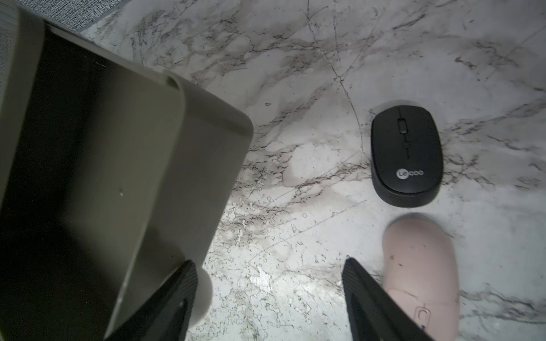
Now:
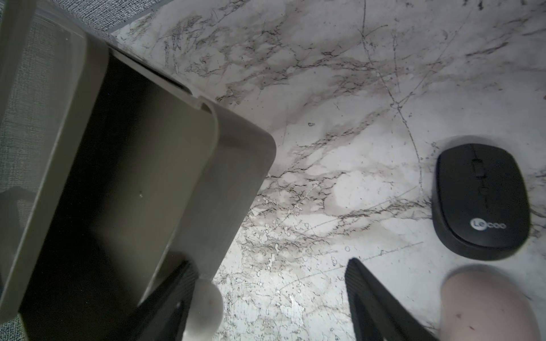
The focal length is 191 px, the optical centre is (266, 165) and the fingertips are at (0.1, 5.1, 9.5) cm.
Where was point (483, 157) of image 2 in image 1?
[406, 116]
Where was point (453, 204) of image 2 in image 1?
[383, 159]
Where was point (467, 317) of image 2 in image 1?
[397, 256]
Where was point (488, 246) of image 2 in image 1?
[412, 193]
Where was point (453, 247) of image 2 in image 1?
[388, 199]
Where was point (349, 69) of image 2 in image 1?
[297, 50]
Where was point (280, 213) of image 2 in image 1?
[245, 190]
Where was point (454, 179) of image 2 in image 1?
[383, 138]
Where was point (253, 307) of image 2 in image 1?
[226, 282]
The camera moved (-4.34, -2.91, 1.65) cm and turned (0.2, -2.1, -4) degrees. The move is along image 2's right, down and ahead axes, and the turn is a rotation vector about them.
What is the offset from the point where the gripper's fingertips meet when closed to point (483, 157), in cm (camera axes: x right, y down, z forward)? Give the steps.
Match in image 1: (406, 116)
Lens distortion: small
Without the rotation = (406, 116) rotated by (-0.2, 2.1, 4) degrees = (420, 126)
Parallax in x = 420 - 483 = -63 px
Pixels from centre = 420 - 266 = 154 px
Depth = (focal length * move right - pixels from centre * move ahead) / parallax = (191 * (-4.34) - 154 * 1.65) / (-63) = (-828.94 - 254.1) / (-63) = -1083.04 / (-63) = 17.2 cm
Right of the camera = (x - centre x) * depth / focal length = (483 - 266) * 17.2 / 191 = 19.5 cm
Down from the camera = (y - centre y) * depth / focal length = (157 - 165) * 17.2 / 191 = -0.7 cm
From the fingertips = (right, down, depth) - fingertips = (19.5, -0.7, 17.2) - (0.1, 5.1, 9.5) = (19.4, -5.8, 7.7) cm
Would the fingertips close on that exact spot? no
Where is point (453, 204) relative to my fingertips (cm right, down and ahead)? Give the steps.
Match in image 1: (383, 159)
Lens distortion: small
Without the rotation = (383, 159) rotated by (-0.2, 2.1, 4) degrees = (393, 168)
Parallax in x = 393 - 453 = -60 px
Pixels from centre = 393 - 266 = 127 px
Depth = (focal length * move right - pixels from centre * move ahead) / parallax = (191 * (-4.34) - 127 * 1.65) / (-60) = (-828.94 - 209.55) / (-60) = -1038.49 / (-60) = 17.3 cm
Right of the camera ≈ 17.1 cm
Down from the camera ≈ 3.3 cm
From the fingertips = (right, down, depth) - fingertips = (17.1, 3.3, 17.3) - (0.1, 5.1, 9.5) = (17.0, -1.8, 7.8) cm
Would the fingertips close on that exact spot? no
